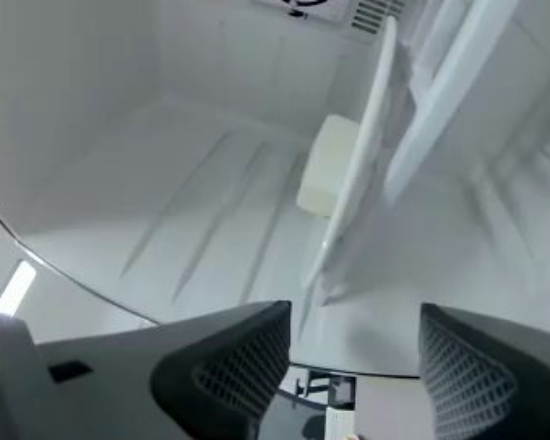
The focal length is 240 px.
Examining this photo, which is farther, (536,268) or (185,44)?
(185,44)

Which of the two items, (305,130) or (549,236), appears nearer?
(549,236)

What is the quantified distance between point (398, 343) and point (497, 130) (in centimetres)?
23.0

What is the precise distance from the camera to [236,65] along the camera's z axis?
0.214 meters

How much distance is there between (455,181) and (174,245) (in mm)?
294

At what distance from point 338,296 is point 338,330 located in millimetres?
24

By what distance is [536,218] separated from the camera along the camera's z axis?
0.133 m

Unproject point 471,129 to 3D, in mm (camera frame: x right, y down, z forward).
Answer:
(193, -92, 181)

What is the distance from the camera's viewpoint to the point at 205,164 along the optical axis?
0.758 ft

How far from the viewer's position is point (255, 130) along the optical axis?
26.2 centimetres

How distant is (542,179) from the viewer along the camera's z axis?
12.7cm

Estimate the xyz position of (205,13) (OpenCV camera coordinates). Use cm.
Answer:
(-7.5, -17.5, 18.2)

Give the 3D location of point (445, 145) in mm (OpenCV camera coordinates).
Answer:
(177, -79, 207)

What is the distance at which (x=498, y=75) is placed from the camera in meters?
0.133

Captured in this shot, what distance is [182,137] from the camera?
0.245 m

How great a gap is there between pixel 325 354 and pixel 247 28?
0.260 meters

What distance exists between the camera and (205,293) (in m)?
0.168

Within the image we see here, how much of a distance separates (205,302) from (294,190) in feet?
0.393

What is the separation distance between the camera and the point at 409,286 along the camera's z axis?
0.571ft

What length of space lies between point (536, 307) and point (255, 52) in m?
0.332

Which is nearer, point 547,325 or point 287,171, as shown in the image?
point 547,325
